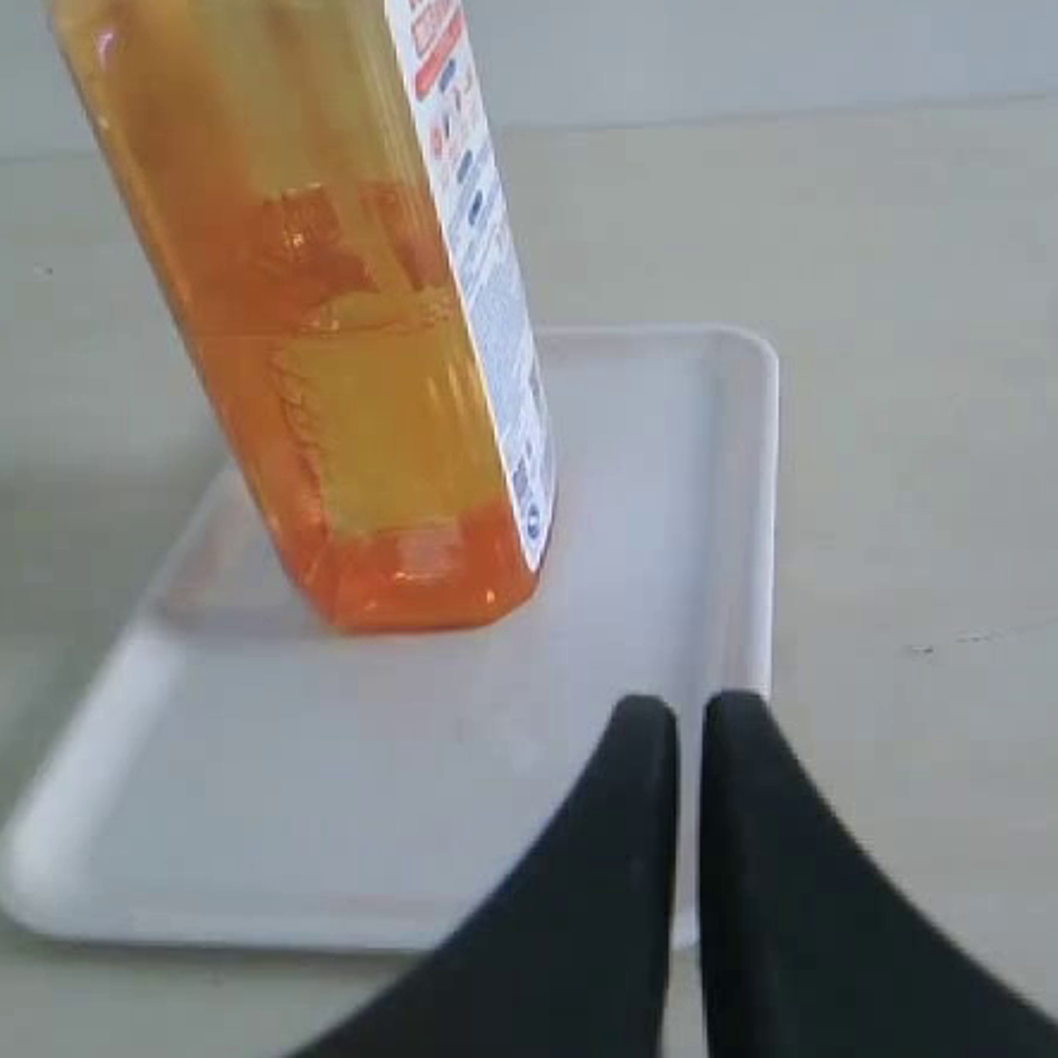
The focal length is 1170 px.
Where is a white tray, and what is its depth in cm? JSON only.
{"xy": [263, 779], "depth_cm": 32.5}
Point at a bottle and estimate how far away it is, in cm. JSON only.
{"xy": [280, 87], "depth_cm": 26.2}
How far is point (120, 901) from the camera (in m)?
0.299
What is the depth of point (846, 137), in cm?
62.7
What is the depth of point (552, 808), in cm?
31.0
